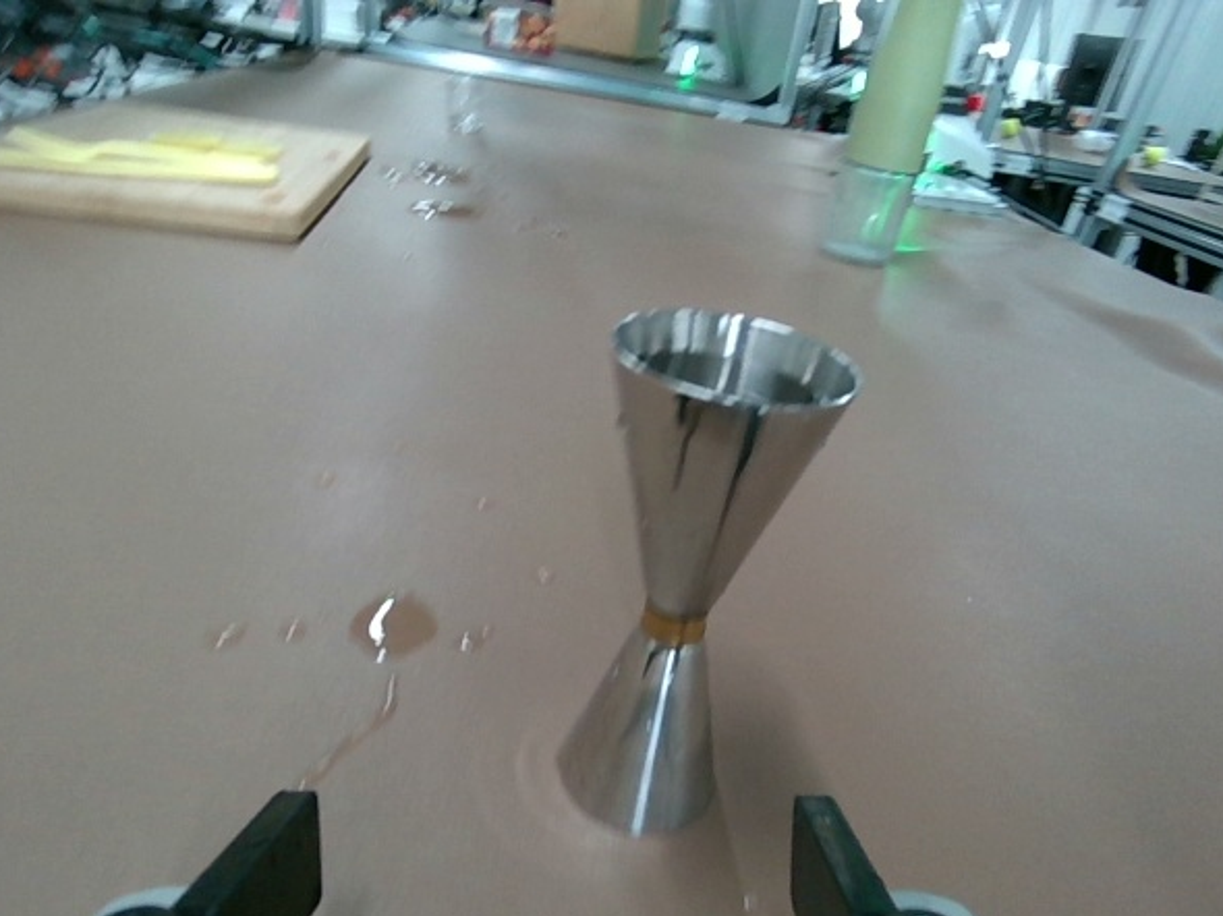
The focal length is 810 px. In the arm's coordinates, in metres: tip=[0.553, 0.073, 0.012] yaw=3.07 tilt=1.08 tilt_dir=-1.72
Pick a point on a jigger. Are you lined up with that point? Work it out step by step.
Jigger: pixel (714, 477)
Spot straight below the gripper: (549, 879)
Offset right in the picture ≈ 0.020 m
Offset up in the picture ≈ 0.019 m
Picture right, in the arm's axes = (cos(yaw), sin(yaw)) = (cos(3.07), sin(3.07)) = (-0.997, 0.072)
Picture up, in the arm's axes = (-sin(yaw), cos(yaw)) = (-0.072, -0.997)
Move = offset right * picture right + offset up * picture up = 0.020 * (-0.997, 0.072) + 0.019 * (-0.072, -0.997) = (-0.021, -0.018) m
Goal = tip + move = (0.553, 0.073) + (-0.021, -0.018) = (0.532, 0.055) m
Distance to move = sqrt((-0.021)^2 + (-0.018)^2) = 0.028 m
Lined up (within 0.02 m)? 0.028 >= 0.02, so no
